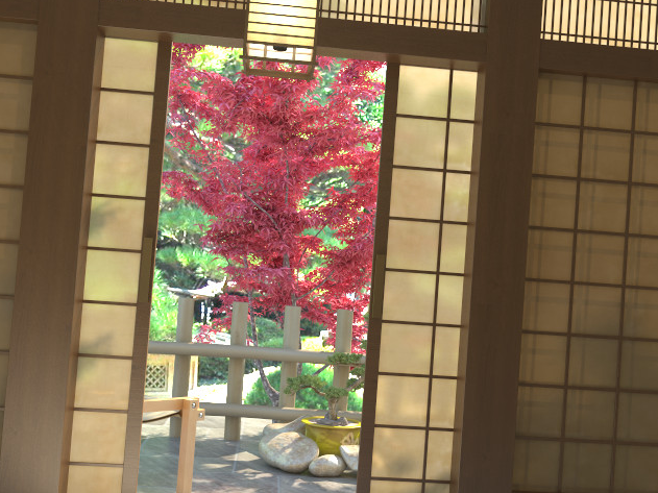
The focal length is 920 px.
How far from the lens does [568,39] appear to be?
4421mm

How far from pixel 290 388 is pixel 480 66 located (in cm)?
289

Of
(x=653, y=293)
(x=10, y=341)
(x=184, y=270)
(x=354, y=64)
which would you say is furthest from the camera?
(x=184, y=270)

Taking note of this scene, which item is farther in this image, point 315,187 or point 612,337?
point 315,187

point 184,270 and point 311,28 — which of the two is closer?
point 311,28

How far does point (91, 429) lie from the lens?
14.3ft

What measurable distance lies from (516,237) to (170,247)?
6632 mm

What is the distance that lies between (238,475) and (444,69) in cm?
285

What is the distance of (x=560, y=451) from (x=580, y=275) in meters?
0.84

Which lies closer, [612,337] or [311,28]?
[311,28]

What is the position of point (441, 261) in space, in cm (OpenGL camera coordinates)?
(55, -7, -447)

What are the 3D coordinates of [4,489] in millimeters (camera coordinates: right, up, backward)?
(-1418, -1064, -4123)

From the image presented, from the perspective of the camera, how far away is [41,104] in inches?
164

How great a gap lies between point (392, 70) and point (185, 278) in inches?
251

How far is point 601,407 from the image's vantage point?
14.4ft

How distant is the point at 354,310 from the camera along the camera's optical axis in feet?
26.5

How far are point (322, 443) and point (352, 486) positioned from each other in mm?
603

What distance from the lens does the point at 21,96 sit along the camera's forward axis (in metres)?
4.26

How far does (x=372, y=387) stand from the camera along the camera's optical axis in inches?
174

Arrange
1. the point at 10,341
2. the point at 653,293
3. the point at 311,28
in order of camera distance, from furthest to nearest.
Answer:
the point at 653,293
the point at 10,341
the point at 311,28

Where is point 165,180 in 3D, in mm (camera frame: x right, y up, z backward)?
(-1430, 576, -8153)

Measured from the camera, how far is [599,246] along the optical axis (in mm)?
4410

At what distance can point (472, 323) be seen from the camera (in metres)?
4.27
